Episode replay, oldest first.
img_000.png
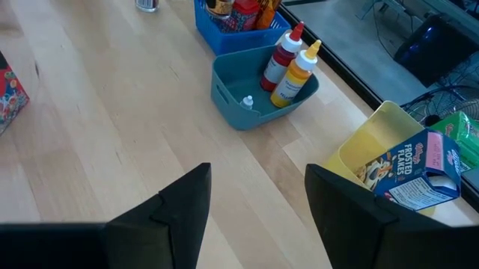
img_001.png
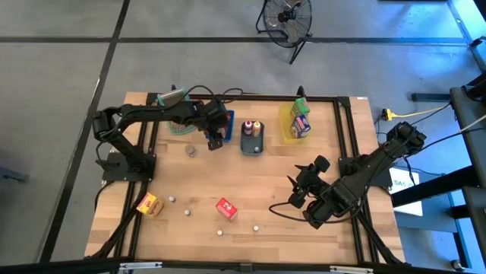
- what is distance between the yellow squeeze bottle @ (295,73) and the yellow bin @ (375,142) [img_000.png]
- Just about 7.6 inches.
